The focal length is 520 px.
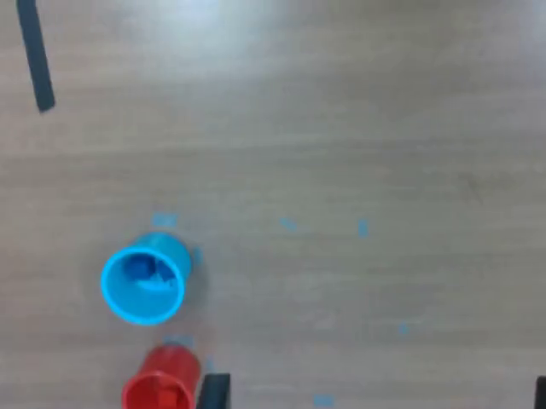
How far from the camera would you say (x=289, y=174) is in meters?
0.635

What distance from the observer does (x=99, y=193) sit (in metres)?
0.662

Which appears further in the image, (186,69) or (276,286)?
(276,286)

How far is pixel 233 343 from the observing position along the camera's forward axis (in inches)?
28.31

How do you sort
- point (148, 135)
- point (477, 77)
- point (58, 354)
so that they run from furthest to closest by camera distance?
point (58, 354), point (148, 135), point (477, 77)

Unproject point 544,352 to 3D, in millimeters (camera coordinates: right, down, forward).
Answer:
(356, 191, 688)

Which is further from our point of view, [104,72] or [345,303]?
[345,303]

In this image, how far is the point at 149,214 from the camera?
66.6cm

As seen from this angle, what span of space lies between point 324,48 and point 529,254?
0.353 meters

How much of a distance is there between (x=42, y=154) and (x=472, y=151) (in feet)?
1.700

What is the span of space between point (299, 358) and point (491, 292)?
0.266 m

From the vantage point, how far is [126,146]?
63.9 cm

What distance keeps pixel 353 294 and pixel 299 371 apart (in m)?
0.139

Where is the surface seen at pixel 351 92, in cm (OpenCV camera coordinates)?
(9.1, -13.1, 59.9)

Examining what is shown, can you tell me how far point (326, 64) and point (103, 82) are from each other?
10.26 inches

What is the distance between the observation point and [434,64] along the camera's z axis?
0.583m

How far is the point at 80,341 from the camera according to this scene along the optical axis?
2.413 feet

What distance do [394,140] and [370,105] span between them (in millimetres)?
50

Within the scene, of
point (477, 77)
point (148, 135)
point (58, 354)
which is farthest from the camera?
point (58, 354)

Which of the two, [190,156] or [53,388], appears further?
[53,388]

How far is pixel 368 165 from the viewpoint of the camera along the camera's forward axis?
2.049 feet

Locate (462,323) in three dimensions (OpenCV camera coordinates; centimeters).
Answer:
(24.7, 15.2, 68.3)

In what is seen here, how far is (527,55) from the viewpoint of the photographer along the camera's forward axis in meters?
0.573
